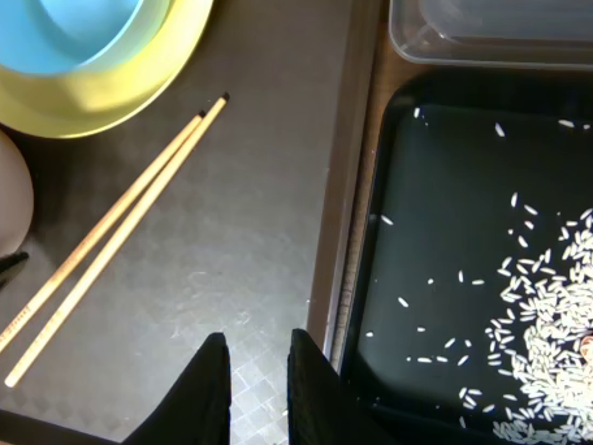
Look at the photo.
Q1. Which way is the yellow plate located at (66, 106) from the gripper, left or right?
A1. left

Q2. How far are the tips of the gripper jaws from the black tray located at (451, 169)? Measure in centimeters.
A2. 16.6

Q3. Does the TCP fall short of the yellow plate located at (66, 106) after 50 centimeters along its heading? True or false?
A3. false

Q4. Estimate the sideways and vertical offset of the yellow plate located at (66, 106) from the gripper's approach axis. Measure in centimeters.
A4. left 11.2, then up 2.4

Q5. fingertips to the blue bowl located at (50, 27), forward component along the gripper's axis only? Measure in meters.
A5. 0.193

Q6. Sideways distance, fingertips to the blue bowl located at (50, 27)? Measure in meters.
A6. left 0.117

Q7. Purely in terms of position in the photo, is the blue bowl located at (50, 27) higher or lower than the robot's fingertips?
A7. higher

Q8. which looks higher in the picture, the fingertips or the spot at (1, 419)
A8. the fingertips

